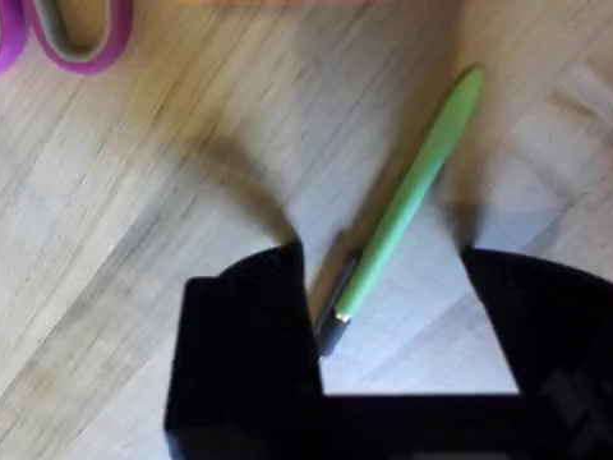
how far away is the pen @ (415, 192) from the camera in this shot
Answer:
7.7 in
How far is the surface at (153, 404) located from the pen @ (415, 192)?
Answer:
6.9 in
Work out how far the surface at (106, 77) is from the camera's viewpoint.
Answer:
7.1 in
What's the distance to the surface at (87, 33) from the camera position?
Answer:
6.8 in
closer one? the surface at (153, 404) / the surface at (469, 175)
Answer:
The surface at (469, 175)
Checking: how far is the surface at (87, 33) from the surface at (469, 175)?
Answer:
6.4 in
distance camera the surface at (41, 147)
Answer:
7.5 in
